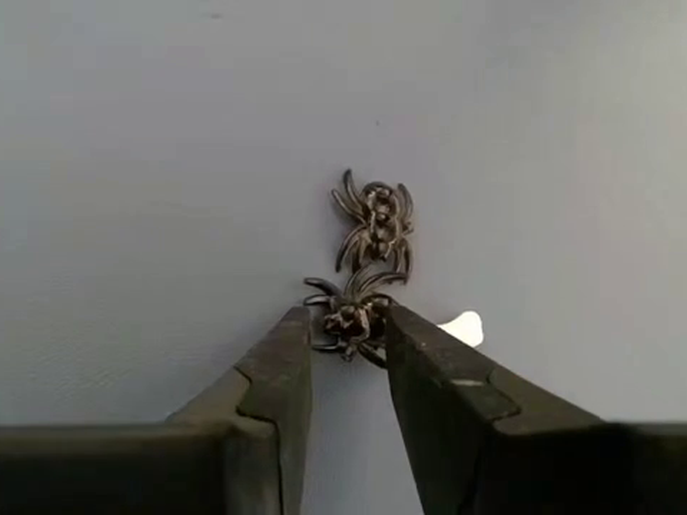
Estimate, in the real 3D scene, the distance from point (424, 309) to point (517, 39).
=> 12.2 cm.
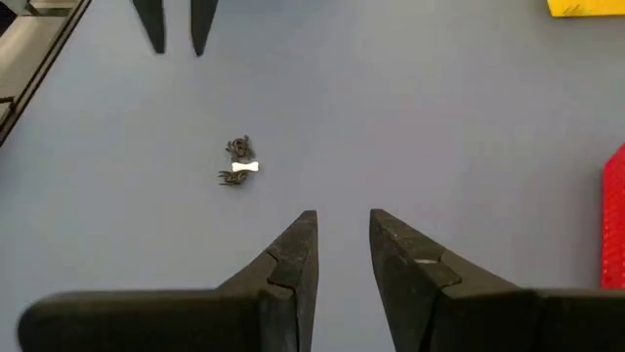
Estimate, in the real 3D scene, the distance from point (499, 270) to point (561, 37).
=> 27.2 cm.
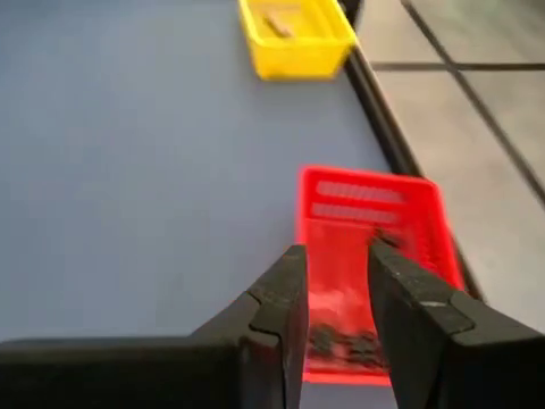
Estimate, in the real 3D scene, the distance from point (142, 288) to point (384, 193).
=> 20.0 cm.
